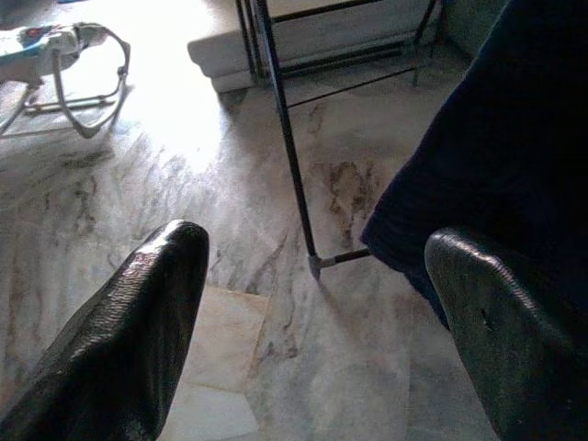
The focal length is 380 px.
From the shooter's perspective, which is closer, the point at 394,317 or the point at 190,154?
the point at 394,317

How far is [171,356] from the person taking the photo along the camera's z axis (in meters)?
0.074

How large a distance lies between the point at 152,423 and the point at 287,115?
0.592 meters

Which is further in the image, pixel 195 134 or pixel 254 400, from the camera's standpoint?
pixel 195 134

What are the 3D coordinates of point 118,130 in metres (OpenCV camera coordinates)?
(-0.595, -0.291, 1.227)

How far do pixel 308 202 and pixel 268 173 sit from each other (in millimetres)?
157

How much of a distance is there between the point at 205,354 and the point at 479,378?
2.391 feet

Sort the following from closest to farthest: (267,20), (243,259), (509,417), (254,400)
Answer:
(509,417), (267,20), (254,400), (243,259)

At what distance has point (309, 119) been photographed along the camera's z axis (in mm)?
1137

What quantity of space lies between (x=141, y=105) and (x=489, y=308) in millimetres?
1420

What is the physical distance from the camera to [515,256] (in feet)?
0.241

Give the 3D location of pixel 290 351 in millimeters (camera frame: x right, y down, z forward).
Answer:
(-14, 256, 717)

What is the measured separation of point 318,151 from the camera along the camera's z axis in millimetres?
1050

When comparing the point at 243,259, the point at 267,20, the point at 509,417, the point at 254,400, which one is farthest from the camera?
the point at 243,259

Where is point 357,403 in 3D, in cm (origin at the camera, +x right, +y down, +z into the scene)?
(10.4, 32.4, 64.8)

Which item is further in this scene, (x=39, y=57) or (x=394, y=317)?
(x=39, y=57)

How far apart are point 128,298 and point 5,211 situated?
1.261 m

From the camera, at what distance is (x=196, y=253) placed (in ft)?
0.299

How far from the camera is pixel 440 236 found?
0.098 metres

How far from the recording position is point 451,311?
9.1 centimetres

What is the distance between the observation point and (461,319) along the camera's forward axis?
3.35 inches

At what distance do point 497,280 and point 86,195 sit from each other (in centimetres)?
116.8

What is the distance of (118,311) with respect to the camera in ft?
0.199
